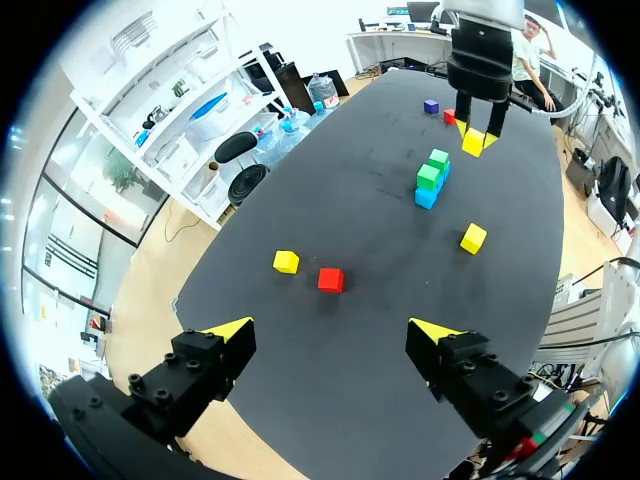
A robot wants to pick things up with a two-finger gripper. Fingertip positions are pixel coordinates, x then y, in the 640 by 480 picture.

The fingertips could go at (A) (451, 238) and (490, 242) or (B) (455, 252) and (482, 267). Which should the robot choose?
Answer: A

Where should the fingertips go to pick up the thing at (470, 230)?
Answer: [[458, 233], [484, 249]]

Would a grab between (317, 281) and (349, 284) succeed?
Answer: Yes

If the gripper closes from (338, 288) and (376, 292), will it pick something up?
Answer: No

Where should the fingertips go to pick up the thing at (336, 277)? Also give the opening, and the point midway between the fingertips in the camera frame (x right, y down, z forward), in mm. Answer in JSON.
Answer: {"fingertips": [[316, 280], [351, 285]], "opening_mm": 59, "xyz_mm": [6, 60, 324]}

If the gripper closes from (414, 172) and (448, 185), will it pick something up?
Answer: Yes

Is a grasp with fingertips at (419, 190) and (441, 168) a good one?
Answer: No

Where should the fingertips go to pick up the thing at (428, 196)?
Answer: [[407, 175], [456, 182]]

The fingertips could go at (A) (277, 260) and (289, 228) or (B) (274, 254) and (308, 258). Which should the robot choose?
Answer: B

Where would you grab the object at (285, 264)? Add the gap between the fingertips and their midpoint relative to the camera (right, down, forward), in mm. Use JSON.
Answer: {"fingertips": [[285, 286], [291, 244]], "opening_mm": 77, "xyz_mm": [-73, 36, 363]}

